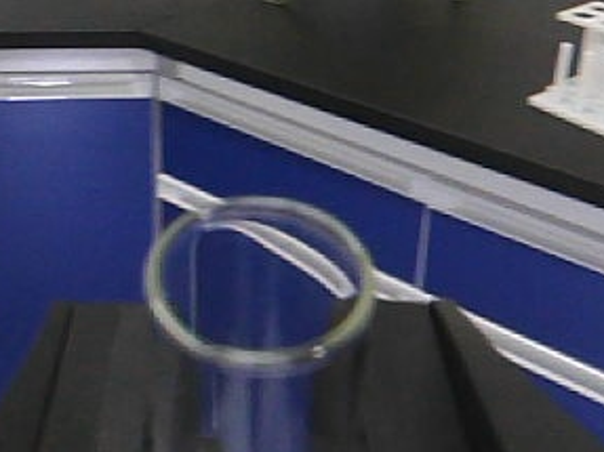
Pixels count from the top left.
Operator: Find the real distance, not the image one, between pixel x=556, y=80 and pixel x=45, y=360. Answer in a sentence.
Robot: They're about 104 cm apart.
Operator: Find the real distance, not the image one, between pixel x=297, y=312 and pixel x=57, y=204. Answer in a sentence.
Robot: They're about 128 cm apart.
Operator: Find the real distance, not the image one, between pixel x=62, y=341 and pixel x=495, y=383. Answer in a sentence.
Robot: They're about 4 cm apart.
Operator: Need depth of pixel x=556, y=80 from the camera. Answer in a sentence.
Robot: I'd say 109 cm.
